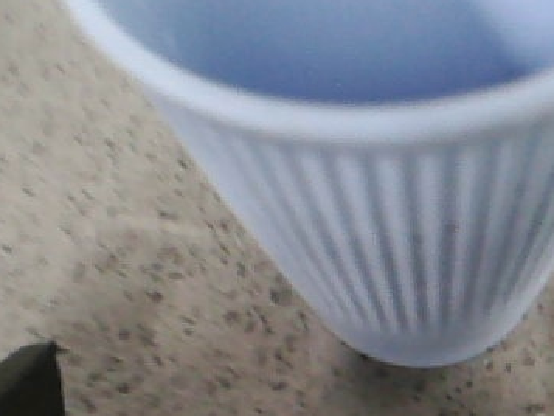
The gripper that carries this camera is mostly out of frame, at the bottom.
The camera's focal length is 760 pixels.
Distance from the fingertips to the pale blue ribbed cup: 72 mm.
